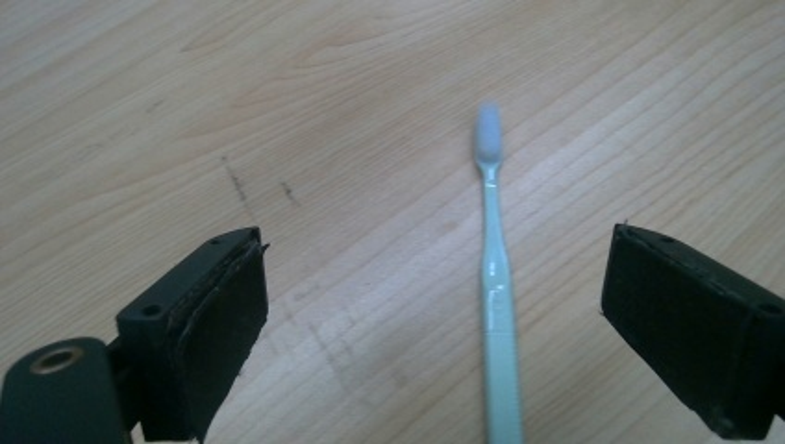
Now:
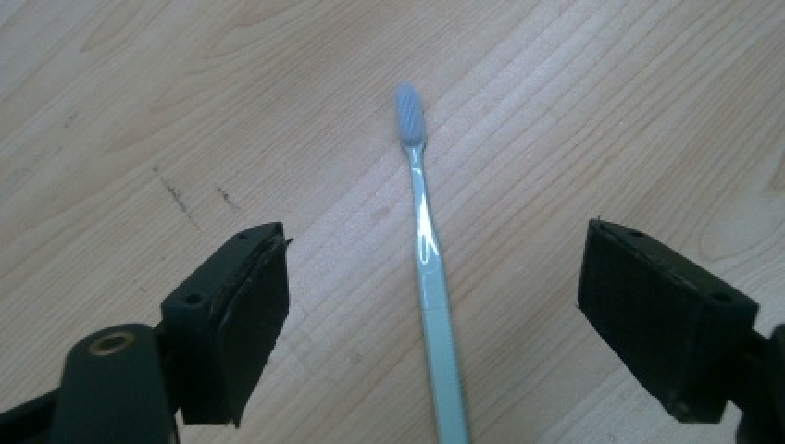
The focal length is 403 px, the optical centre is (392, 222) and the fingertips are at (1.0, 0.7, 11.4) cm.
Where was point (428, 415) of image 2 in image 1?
out of view
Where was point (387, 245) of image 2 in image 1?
[451, 260]
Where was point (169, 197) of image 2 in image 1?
[231, 185]
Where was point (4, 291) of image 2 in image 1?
[40, 257]
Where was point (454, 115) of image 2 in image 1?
[531, 142]
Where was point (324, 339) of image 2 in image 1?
[368, 354]
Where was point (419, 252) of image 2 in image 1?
[486, 269]
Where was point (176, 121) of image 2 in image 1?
[255, 117]
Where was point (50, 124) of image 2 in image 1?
[135, 108]
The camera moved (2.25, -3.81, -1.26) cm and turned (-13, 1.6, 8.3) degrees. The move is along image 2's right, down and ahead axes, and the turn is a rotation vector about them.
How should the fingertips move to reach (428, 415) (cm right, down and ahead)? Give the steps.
In image 1: out of view, so can't triangulate
Estimated depth ≈ 18.1 cm
Right of the camera = (x - centre x) · depth / focal length = (428 - 392) · 18.1 / 403 = 1.6 cm
Down from the camera = (y - centre y) · depth / focal length = (415 - 222) · 18.1 / 403 = 8.7 cm
From the fingertips = (right, down, depth) - fingertips = (1.6, 8.7, 18.1) - (1.0, 0.7, 11.4) = (0.6, 8.0, 6.7) cm
Between the fingers? no
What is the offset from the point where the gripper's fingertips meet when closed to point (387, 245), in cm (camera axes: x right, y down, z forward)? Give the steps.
In image 1: (451, 260)
Lens distortion: small
With the camera's turn undone = (451, 260) rotated by (13, -1.6, -8.3) degrees = (438, 160)
Parallax in y = 160 - 245 = -85 px
Pixels from centre = 160 - 222 = -62 px
Depth = (focal length · move down - pixels from centre · move ahead) / parallax = (403 · (-3.81) - (-62) · (-1.26)) / (-85) = (-1535.43 - 78.12) / (-85) = -1613.55 / (-85) = 19.0 cm
Right of the camera = (x - centre x) · depth / focal length = (387 - 392) · 19.0 / 403 = -0.2 cm
Down from the camera = (y - centre y) · depth / focal length = (245 - 222) · 19.0 / 403 = 1.1 cm
From the fingertips = (right, down, depth) - fingertips = (-0.2, 1.1, 19.0) - (1.0, 0.7, 11.4) = (-1.2, 0.4, 7.6) cm
Between the fingers? no
